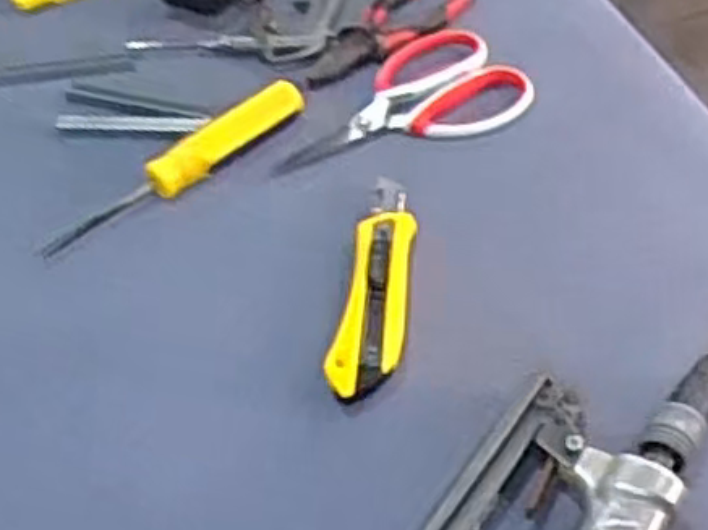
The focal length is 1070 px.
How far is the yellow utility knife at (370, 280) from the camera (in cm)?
62.4
